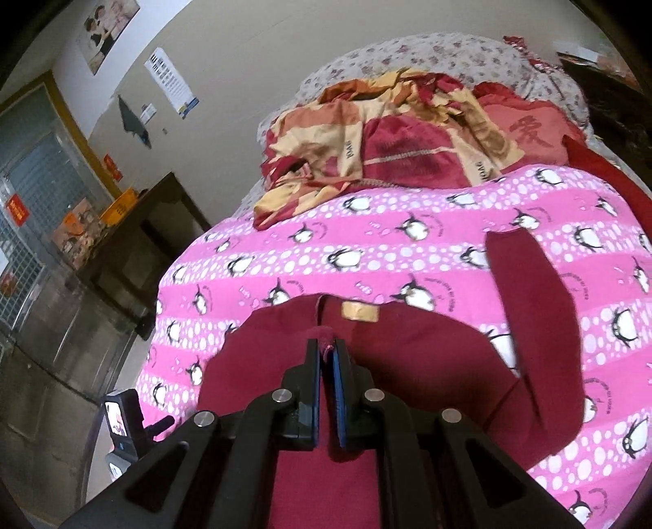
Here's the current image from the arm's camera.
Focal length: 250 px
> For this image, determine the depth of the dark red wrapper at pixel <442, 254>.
I don't see a dark red wrapper.
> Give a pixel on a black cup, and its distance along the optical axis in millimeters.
No black cup in view, so I can't say.
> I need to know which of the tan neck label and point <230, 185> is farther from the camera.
Given the tan neck label and point <230, 185>, the farther one from the lens is point <230, 185>.
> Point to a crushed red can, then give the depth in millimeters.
I'd need a view that shows the crushed red can, and this one doesn't.
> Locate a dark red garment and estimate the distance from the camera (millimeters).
<406, 357>, 240 mm
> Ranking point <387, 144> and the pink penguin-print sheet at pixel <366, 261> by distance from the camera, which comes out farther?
Comparing point <387, 144> with the pink penguin-print sheet at pixel <366, 261>, the object at greater depth is point <387, 144>.
